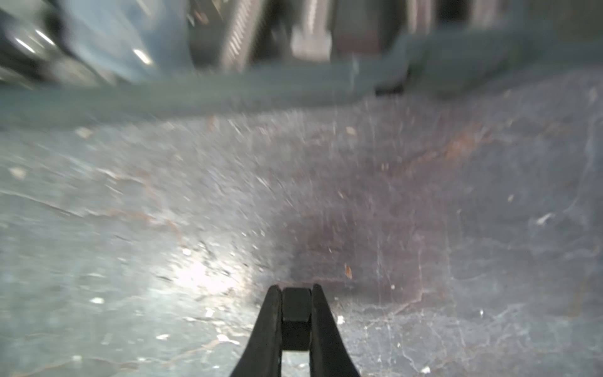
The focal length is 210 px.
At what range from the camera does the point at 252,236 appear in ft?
0.363

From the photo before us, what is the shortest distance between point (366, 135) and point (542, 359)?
5.69 inches

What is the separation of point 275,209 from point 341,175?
0.123ft

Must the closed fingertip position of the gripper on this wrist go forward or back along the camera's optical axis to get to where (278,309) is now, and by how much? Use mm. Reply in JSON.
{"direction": "back", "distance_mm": 17}

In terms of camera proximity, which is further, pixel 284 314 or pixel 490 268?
pixel 490 268

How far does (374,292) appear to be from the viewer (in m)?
0.111

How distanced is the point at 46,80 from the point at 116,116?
0.025 meters

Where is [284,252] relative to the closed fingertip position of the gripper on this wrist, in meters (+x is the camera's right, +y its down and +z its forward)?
(-0.005, -0.015, 0.016)

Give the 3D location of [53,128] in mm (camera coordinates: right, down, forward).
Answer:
(-126, -25, 110)

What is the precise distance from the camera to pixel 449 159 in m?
0.105

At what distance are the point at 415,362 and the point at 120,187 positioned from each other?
179 mm

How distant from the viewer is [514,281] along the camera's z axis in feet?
0.356

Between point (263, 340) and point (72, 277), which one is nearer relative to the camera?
point (263, 340)

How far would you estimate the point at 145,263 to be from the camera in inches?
4.46

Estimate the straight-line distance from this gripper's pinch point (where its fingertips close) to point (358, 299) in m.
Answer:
0.039

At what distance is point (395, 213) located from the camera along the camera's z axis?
10.8cm

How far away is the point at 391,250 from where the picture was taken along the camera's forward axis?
4.30 inches

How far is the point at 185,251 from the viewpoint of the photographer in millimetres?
112

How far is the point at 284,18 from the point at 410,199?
102 mm

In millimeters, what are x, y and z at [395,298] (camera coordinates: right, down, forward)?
(52, 58, 111)

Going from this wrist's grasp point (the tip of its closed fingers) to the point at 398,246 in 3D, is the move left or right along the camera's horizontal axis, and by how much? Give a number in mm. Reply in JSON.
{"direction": "right", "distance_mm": 54}

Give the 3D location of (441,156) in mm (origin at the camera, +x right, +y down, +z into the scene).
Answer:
(72, -11, 105)

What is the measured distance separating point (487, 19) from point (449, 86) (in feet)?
0.085

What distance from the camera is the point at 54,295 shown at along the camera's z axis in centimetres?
11.6

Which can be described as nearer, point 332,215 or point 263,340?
point 263,340
